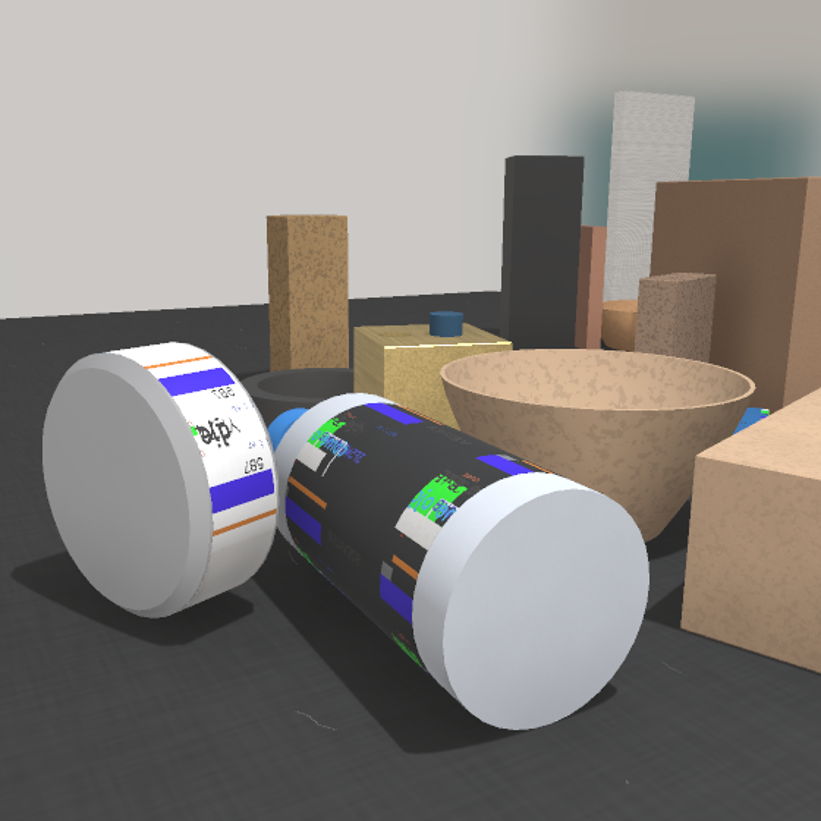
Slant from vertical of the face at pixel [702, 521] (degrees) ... 0
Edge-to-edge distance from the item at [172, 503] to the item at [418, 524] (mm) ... 6
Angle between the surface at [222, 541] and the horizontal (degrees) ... 79
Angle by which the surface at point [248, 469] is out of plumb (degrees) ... 12
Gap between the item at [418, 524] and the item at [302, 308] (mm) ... 222
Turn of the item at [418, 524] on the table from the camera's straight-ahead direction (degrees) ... 29
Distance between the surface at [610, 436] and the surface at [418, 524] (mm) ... 107
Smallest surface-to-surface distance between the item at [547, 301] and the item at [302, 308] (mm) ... 181
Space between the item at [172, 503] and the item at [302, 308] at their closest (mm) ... 267
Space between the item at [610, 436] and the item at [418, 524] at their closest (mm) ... 19
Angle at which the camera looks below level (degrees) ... 14
